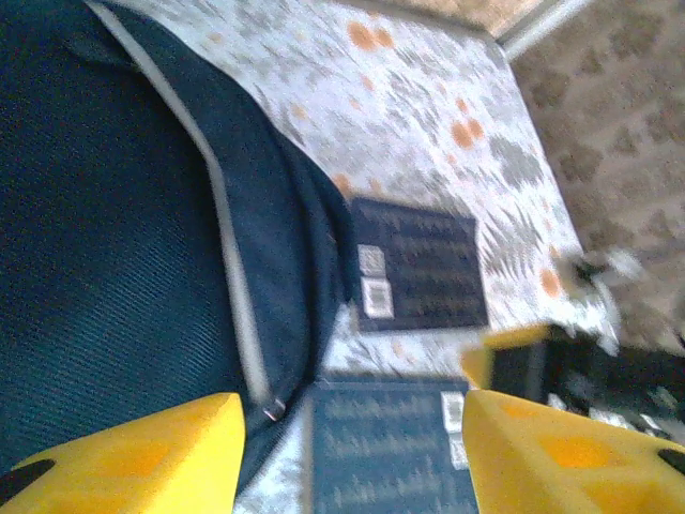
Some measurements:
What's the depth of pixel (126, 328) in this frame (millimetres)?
181 mm
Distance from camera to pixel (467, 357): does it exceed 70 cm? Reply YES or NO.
NO
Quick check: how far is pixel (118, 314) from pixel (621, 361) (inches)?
12.8 in
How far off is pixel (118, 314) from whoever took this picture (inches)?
7.1 in
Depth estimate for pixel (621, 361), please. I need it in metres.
0.298 m
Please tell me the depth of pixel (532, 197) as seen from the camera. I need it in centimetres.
62.1 cm
